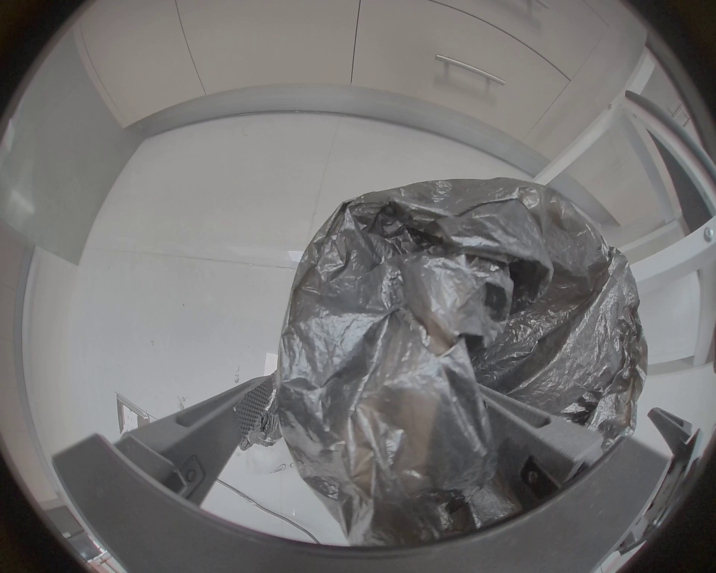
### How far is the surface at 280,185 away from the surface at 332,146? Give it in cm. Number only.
15.9

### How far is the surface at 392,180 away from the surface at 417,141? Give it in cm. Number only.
18.3

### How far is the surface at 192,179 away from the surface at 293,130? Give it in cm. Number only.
27.6

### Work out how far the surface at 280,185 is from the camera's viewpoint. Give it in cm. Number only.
34.4

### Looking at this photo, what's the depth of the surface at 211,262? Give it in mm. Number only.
291

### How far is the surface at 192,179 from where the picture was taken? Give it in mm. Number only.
331

